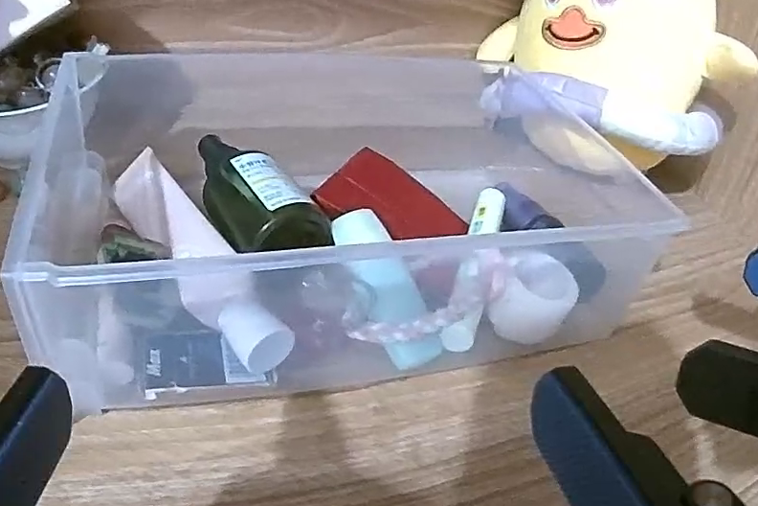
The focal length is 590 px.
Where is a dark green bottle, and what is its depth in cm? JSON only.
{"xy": [256, 206], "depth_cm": 24.4}
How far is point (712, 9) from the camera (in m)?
0.294
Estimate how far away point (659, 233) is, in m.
0.208
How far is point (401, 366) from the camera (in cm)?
22.5
